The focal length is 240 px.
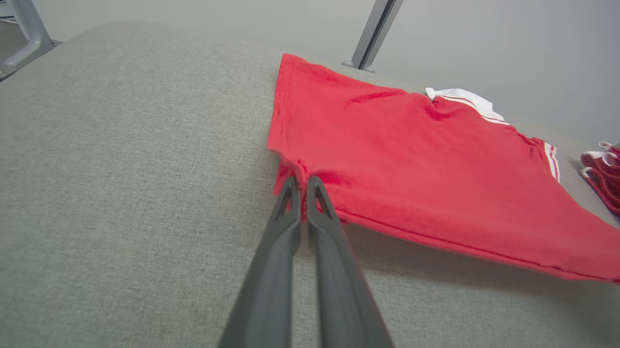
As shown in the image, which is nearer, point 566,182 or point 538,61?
point 566,182

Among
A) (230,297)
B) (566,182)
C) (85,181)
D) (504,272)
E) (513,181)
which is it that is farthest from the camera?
(566,182)

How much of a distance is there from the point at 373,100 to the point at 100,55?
0.369 m

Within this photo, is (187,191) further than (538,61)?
No

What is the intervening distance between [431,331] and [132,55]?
450 mm

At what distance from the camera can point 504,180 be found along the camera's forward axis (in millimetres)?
295

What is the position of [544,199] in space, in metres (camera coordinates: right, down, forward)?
(0.298, 0.043, 0.287)

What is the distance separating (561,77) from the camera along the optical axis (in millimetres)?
674

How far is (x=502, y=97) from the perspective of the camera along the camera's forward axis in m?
0.754

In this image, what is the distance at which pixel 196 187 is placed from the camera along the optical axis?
0.665 feet

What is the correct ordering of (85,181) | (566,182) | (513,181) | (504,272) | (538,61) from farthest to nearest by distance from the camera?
(538,61), (566,182), (513,181), (504,272), (85,181)

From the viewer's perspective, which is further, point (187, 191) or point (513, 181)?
point (513, 181)

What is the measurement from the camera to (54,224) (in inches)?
6.45

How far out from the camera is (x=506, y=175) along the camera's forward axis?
0.300 metres

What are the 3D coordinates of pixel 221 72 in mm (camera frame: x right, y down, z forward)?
(-116, -125, 316)

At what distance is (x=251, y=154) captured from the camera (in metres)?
0.236

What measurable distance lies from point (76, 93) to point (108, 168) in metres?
0.124

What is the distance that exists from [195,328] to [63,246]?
110 millimetres

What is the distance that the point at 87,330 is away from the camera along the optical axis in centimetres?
13.6

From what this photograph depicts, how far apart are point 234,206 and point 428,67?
0.747 m

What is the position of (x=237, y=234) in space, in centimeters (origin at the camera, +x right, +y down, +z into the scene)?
(-5.6, 5.4, 18.8)

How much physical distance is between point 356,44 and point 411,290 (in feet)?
2.186

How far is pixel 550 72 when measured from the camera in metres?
0.670
